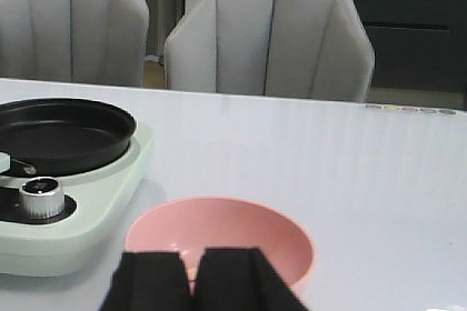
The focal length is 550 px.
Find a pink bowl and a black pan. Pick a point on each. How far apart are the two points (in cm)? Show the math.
Pink bowl: at (190, 226), depth ≈ 42.9 cm
Black pan: at (57, 137), depth ≈ 56.0 cm
Offset in the image plane ≈ 15.1 cm
Depth offset = 56.0 − 42.9 = 13.1 cm
Distance = √(offset in the image plane² + depth offset²) = √(15.1² + 13.1²) = 20.0 cm
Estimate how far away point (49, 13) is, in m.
1.767
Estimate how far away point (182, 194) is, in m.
0.573
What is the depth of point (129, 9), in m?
1.704
